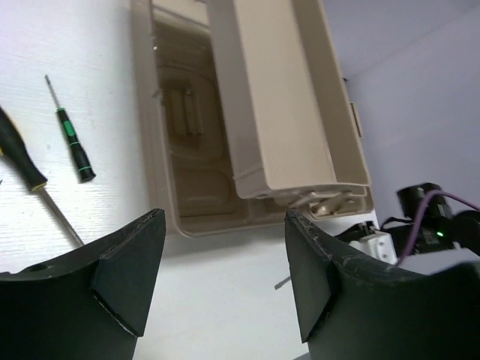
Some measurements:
If this photo were printed across a two-page spread, which page would the dark-handled screwdriver at (19, 161) be on, left or right? Left
To come at the small green-and-black screwdriver at (71, 142) from its side facing away from the gripper, should you approach it from its left or right, in the camera's view? Left
